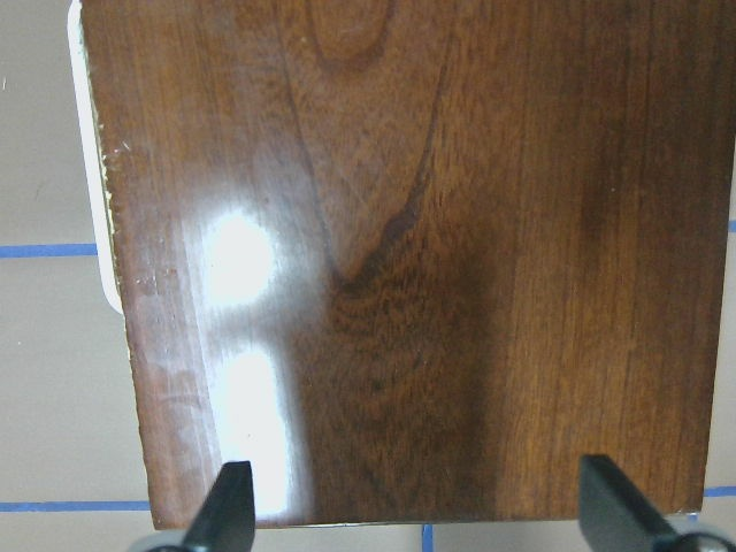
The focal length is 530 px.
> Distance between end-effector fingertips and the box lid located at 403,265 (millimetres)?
91 millimetres
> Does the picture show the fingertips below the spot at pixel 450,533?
no
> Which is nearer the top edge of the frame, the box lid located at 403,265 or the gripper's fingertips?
the box lid located at 403,265
